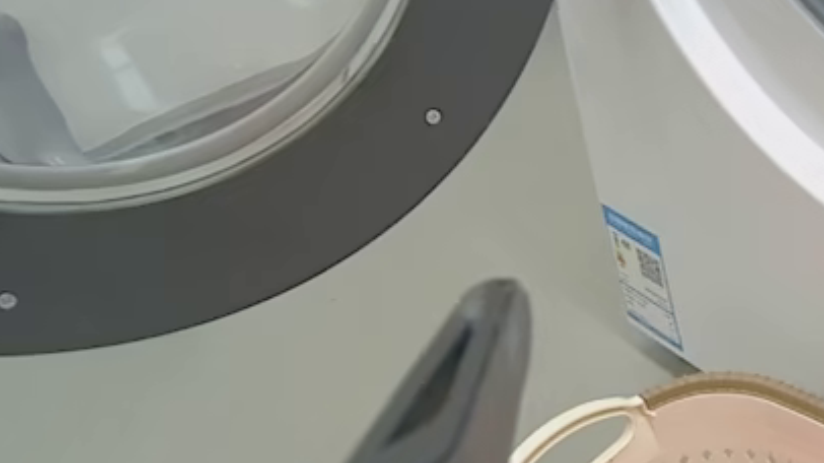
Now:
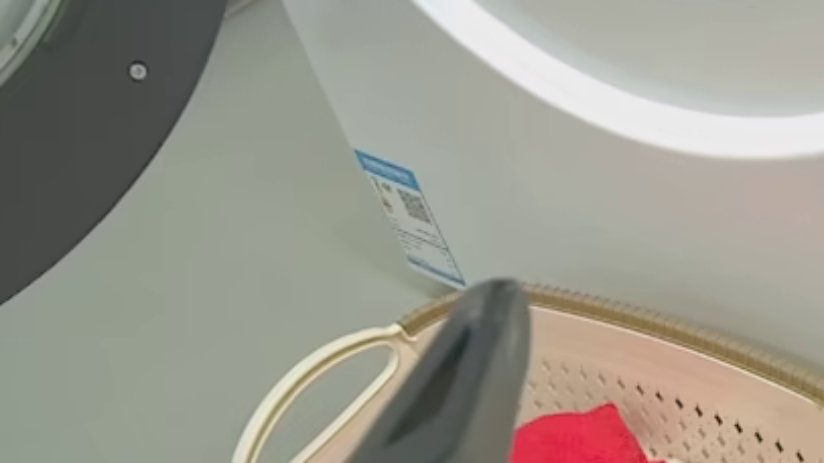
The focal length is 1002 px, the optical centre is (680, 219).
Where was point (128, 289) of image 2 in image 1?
[349, 289]
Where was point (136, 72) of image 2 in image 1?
[432, 117]
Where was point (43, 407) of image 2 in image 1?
[262, 392]
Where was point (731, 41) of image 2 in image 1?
out of view
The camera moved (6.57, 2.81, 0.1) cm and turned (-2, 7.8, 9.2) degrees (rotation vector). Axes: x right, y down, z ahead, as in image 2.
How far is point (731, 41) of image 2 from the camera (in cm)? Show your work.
Same point in image 1: out of view, so can't triangulate
Estimated depth ≈ 43.1 cm
